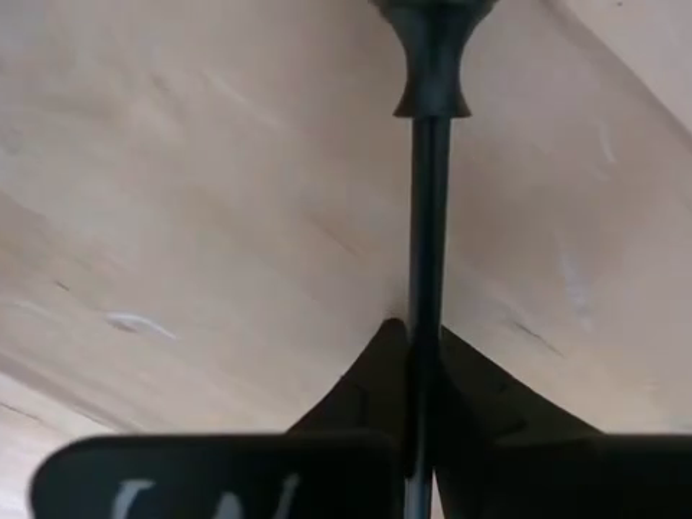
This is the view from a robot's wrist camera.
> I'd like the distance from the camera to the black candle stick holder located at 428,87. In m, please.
0.070 m
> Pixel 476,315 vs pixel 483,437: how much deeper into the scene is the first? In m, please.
0.039 m
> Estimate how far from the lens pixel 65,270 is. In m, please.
0.098 m
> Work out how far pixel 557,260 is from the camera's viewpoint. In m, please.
0.092 m
